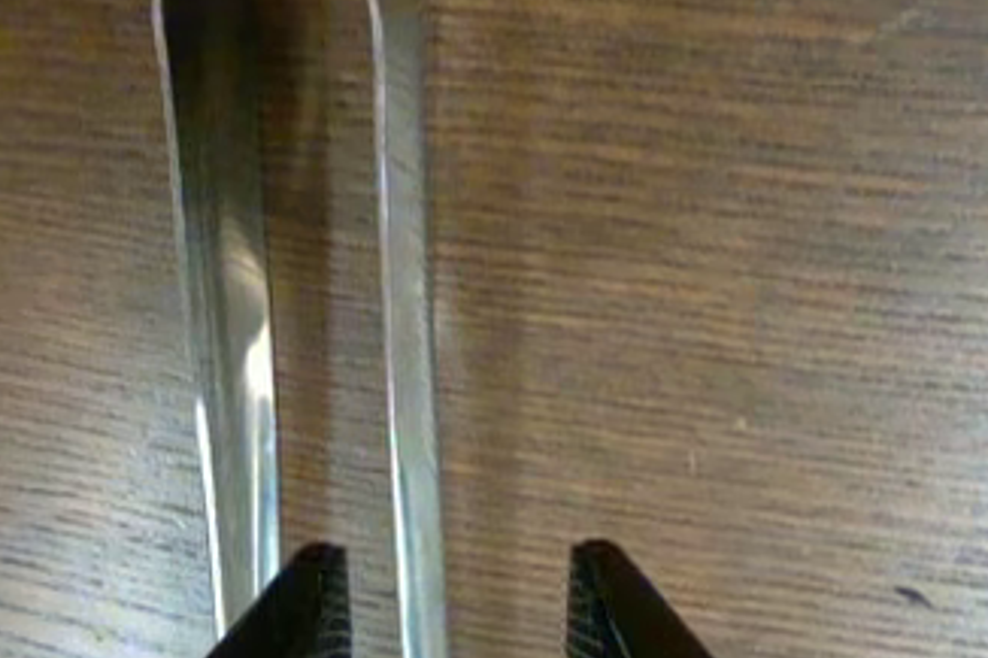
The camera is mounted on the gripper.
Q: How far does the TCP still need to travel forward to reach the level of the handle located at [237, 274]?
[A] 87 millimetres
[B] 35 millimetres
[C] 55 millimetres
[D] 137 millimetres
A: [B]
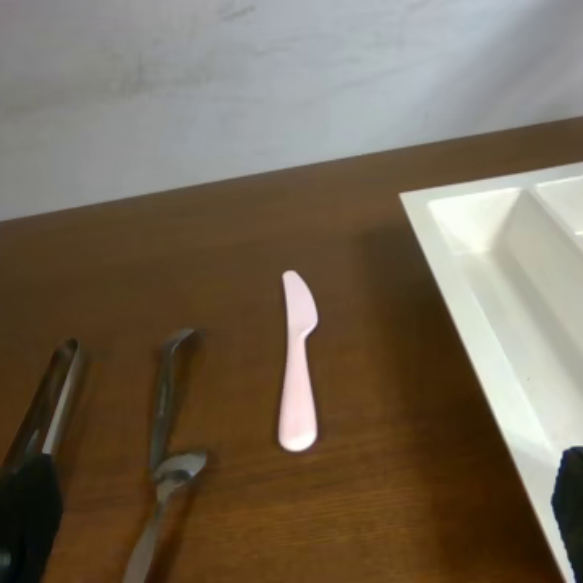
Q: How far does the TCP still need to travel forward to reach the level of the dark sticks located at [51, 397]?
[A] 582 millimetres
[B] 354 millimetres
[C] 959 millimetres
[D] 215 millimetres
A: [D]
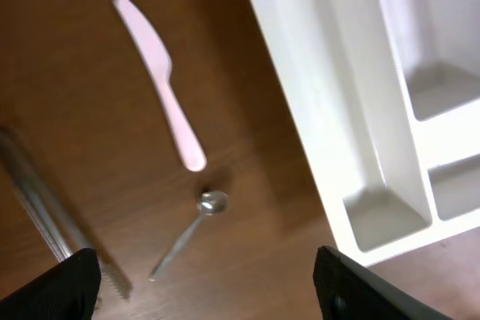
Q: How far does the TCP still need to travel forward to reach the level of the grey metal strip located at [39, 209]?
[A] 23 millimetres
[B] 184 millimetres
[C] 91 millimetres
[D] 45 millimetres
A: [B]
